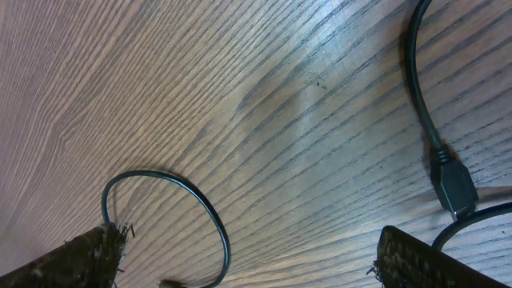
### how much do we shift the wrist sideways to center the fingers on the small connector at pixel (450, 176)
Right: 4.0 in

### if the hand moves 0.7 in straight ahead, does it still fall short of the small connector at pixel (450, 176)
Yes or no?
Yes

